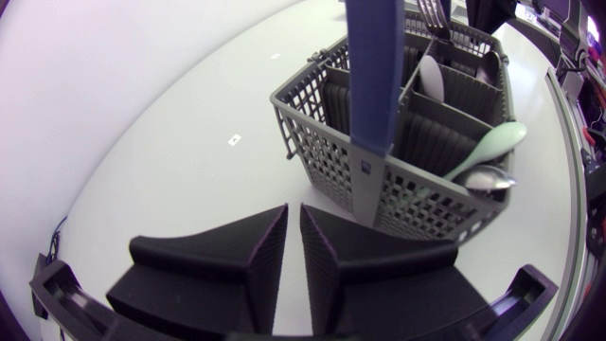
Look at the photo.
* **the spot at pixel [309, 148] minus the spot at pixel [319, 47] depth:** -23.9 cm
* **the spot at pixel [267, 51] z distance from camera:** 45.7 cm
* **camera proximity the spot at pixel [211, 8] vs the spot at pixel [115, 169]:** the spot at pixel [115, 169]
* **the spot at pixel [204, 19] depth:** 50.6 cm
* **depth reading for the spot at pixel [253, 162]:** 26.7 cm
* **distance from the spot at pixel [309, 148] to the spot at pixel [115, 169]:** 45.7 cm
